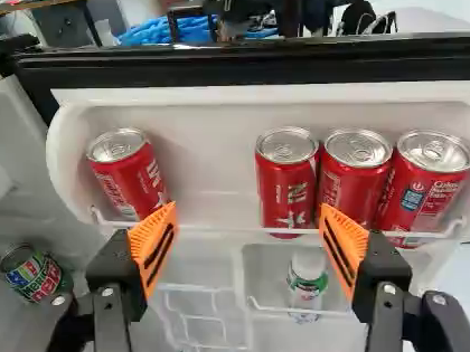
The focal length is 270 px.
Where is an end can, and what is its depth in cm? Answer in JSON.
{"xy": [423, 184], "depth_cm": 20.7}
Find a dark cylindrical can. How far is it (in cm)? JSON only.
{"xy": [33, 273], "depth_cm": 40.1}
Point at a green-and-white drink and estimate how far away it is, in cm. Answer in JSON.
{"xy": [307, 284], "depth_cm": 33.4}
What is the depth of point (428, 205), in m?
0.22
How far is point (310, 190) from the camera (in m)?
0.24
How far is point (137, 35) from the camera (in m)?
2.94
